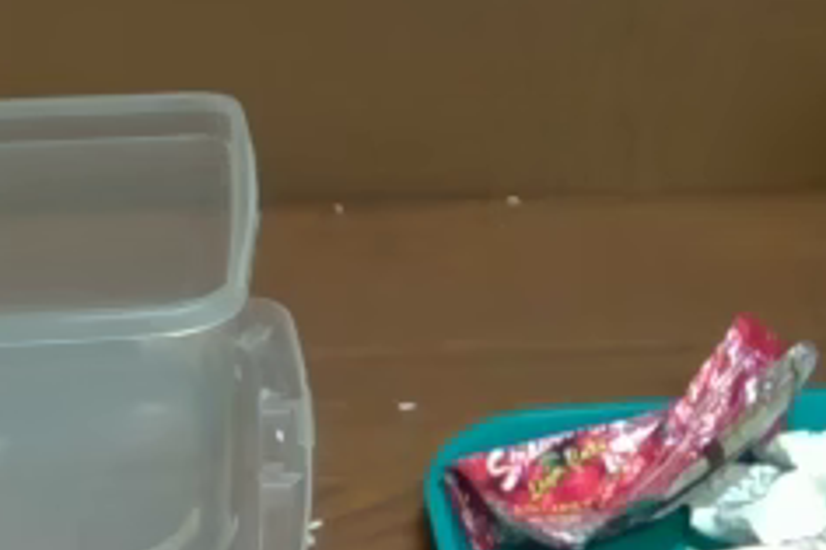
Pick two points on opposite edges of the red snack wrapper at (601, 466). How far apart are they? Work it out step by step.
Real size ≈ 13.4 cm
Endpoints: (469, 535), (815, 357)
Apparent size = √((815 - 469)² + (535 - 357)²) = 389 px
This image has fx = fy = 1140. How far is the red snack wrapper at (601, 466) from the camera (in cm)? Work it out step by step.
Distance = focal length · real size / apparent size = 1140 · 13.4 / 389 = 39.3 cm
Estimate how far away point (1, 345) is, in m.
0.280
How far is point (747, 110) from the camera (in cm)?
60.4
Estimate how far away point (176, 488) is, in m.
0.394
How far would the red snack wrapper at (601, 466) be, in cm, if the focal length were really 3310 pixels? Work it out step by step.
Distance = focal length · real size / apparent size = 3310 · 13.4 / 389 = 114.0 cm
